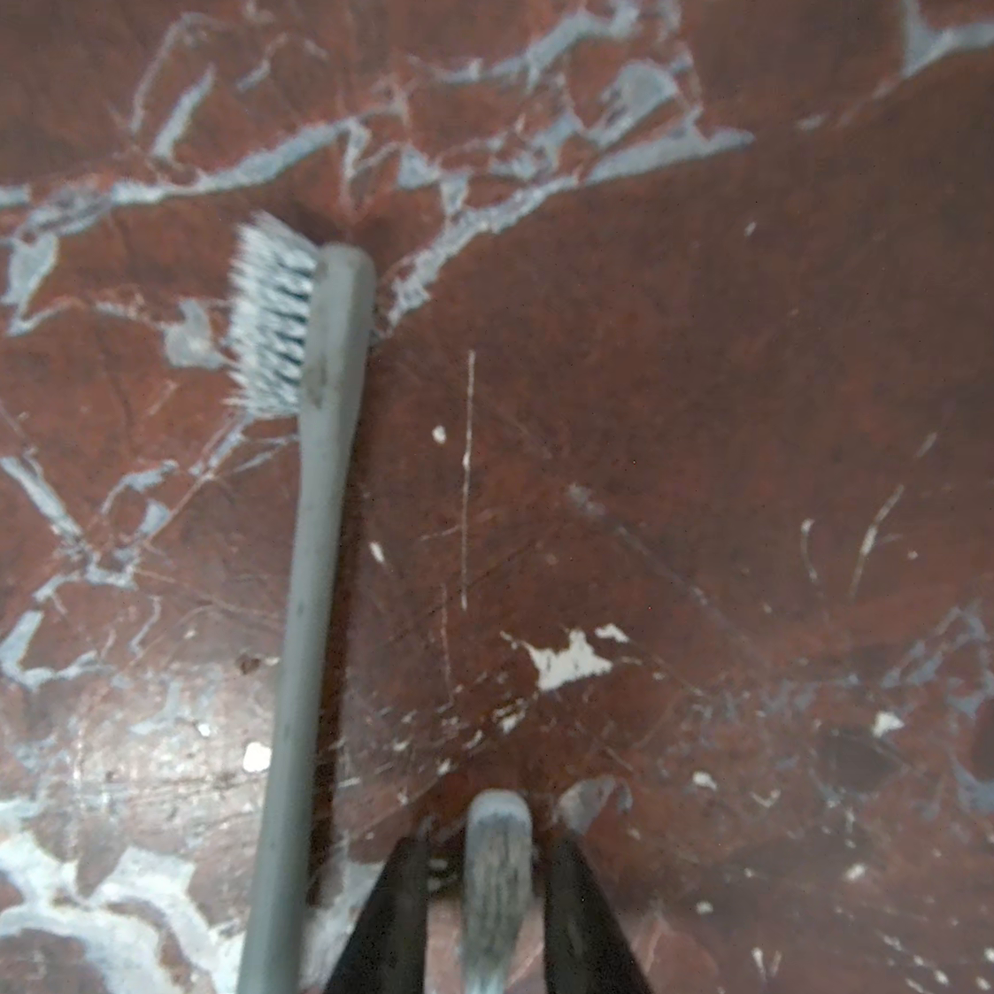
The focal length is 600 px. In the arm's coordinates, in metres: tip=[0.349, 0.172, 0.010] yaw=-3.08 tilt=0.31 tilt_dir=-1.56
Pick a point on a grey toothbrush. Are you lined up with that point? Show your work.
Grey toothbrush: at (299, 332)
Spot straight below the gripper: (486, 863)
Error right in the picture ≈ -0.026 m
Error up in the picture ≈ 0.076 m
Picture right, in the arm's axes = (cos(yaw), sin(yaw)) = (cos(-3.08), sin(-3.08)) = (-0.998, -0.062)
Picture up, in the arm's axes = (-sin(yaw), cos(yaw)) = (0.062, -0.998)
Move = error right × picture right + error up × picture up = -0.026 × (-0.998, -0.062) + 0.076 × (0.062, -0.998) = (0.031, -0.074) m
Target = tip + move = (0.349, 0.172) + (0.031, -0.074) = (0.380, 0.098) m
Length of the move = √(0.031² + (-0.074)²) = 0.080 m
Lined up (within 0.02 m)? 0.080 ≥ 0.02, so no
